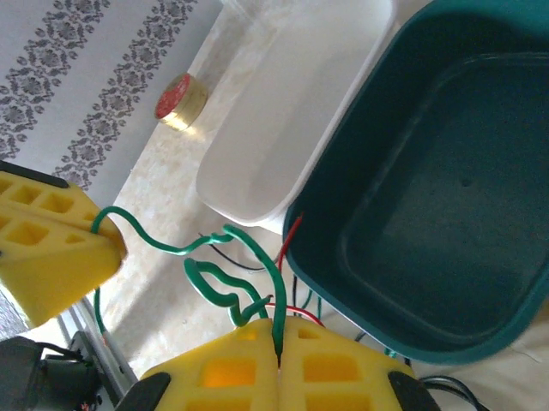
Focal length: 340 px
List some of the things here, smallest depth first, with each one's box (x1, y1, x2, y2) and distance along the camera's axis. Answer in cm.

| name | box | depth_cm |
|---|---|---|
| black wire | [419, 375, 488, 411] | 20.6 |
| dark green plastic basin | [285, 0, 549, 364] | 25.3 |
| white plastic container | [196, 0, 398, 234] | 41.0 |
| red and gold tin | [154, 74, 208, 131] | 55.8 |

